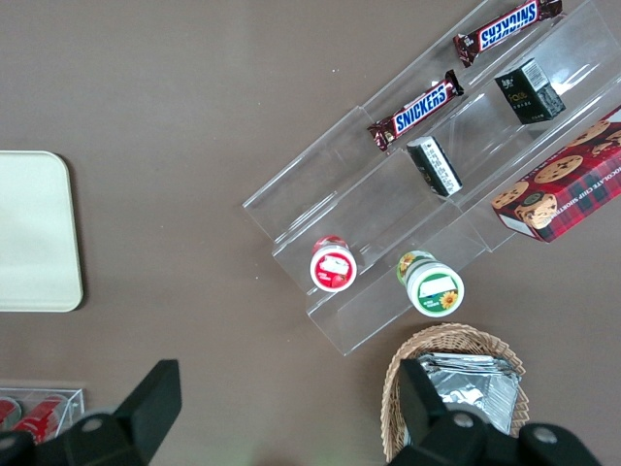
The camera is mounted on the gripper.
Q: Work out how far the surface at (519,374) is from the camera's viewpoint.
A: About 58.6 cm
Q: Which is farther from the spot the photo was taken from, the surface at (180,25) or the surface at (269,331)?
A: The surface at (269,331)
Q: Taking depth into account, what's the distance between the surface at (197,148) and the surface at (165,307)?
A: About 26.2 cm
